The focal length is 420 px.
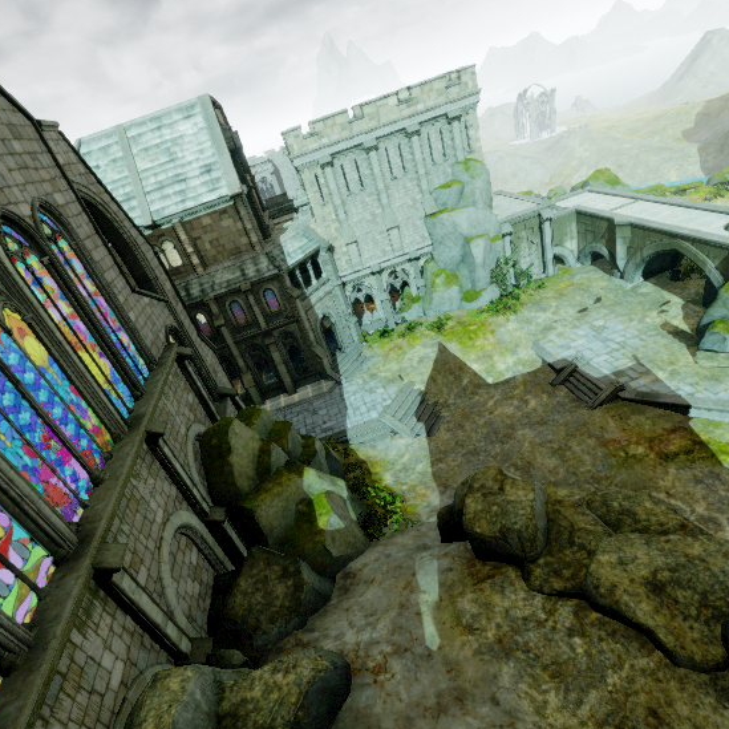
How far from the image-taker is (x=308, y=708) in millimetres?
9141

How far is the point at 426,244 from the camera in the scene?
33403 millimetres

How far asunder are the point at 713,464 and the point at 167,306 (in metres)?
26.7

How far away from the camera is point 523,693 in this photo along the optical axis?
30.4ft

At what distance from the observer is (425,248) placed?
33564 mm

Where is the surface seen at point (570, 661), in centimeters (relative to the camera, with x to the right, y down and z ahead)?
(449, 651, 975)

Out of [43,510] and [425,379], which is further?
[425,379]

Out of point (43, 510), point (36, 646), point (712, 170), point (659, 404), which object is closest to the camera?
point (36, 646)

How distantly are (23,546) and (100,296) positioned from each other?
43.0 ft

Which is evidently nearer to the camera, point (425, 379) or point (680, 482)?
point (680, 482)

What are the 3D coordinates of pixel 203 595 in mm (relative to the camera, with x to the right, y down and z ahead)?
(-5497, 7832, 14478)

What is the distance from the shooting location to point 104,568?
9275 mm

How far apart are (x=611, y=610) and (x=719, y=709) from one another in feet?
6.92

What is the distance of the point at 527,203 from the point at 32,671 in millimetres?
39259

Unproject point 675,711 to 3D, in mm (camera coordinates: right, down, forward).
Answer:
(5982, 6681, 8707)

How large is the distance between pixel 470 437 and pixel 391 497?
23.1ft

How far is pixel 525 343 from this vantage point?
98.1 ft

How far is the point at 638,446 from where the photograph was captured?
864 inches

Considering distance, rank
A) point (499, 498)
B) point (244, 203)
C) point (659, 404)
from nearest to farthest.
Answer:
point (499, 498) < point (659, 404) < point (244, 203)

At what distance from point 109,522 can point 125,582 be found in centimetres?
144

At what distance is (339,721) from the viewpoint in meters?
9.26

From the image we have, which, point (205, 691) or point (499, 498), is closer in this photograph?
point (205, 691)

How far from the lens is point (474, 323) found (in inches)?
1270
